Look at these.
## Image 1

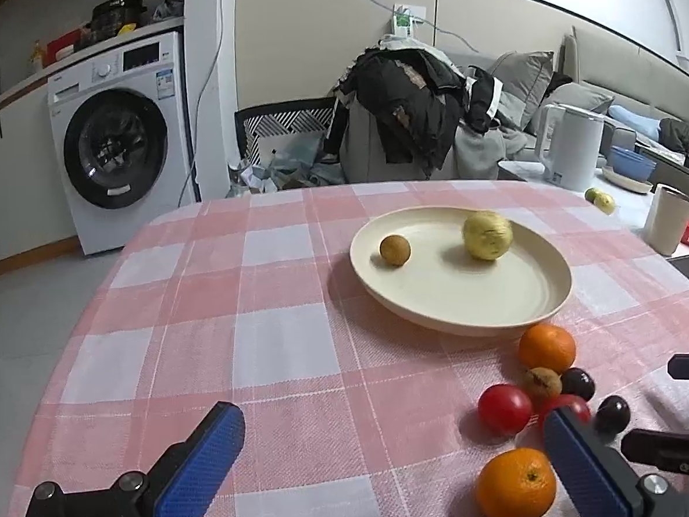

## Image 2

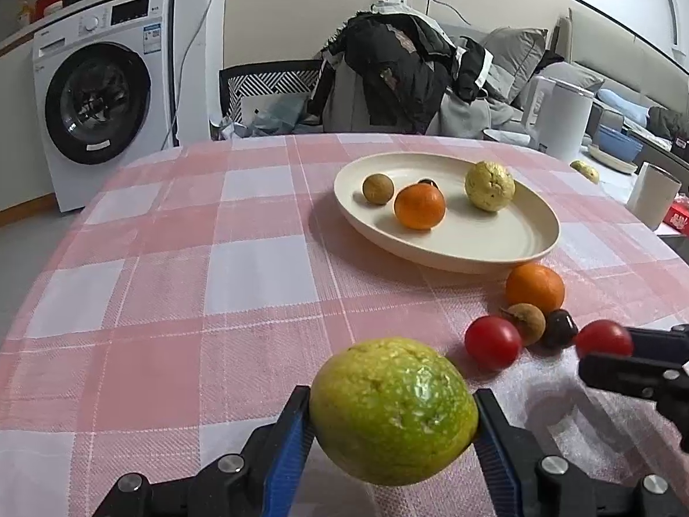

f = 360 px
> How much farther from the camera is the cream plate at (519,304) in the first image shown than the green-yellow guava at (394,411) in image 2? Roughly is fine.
10 inches.
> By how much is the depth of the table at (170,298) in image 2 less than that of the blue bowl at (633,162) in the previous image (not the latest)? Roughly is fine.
35 inches.
